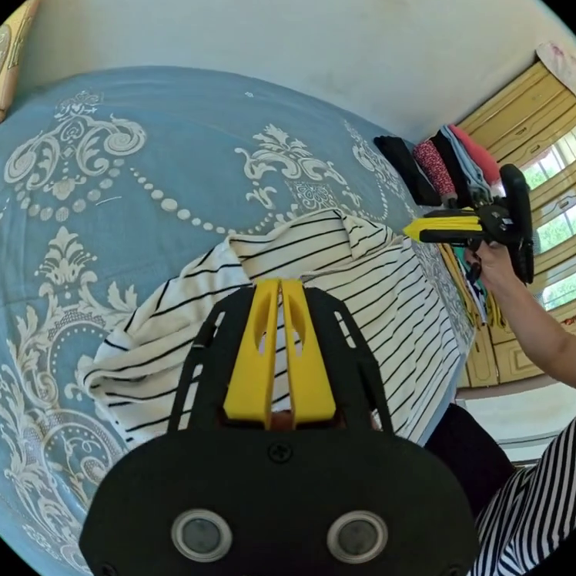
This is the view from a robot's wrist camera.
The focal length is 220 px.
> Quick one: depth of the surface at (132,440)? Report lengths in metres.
0.135 m
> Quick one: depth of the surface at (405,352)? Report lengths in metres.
0.347 m
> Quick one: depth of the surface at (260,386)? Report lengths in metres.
0.069 m
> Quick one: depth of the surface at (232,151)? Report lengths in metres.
0.317 m
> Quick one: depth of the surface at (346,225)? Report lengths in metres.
0.380 m
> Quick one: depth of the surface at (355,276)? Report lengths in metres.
0.335 m
